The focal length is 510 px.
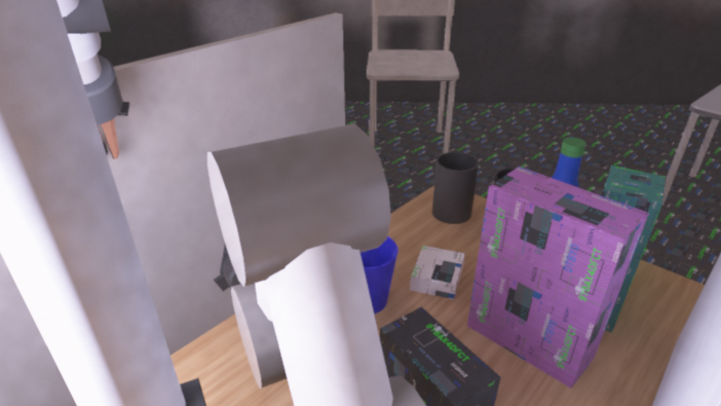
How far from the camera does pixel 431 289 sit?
0.780 meters

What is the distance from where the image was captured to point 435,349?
0.596m

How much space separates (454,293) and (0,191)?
2.064ft

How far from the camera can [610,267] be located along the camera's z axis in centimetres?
53.4

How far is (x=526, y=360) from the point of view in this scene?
67.2 cm

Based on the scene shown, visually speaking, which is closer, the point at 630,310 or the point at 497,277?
the point at 497,277

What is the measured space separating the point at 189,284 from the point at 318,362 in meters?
0.757

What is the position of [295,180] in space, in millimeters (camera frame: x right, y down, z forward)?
(-45, -15, 350)

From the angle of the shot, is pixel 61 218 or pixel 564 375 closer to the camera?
pixel 61 218

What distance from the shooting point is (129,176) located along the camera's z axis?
2.853ft

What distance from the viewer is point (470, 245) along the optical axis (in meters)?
0.896

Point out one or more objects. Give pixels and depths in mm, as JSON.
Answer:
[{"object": "box", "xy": [441, 372], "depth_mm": 568}, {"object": "mug", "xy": [454, 187], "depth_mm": 910}]

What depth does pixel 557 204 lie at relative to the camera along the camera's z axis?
570 mm

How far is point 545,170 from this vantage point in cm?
257.1

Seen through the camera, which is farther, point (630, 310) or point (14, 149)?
point (630, 310)

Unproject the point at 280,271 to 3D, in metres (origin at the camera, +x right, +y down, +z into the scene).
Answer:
(-0.058, 0.051, 0.369)

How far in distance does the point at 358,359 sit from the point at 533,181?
0.348 m

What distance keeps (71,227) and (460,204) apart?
0.742 m
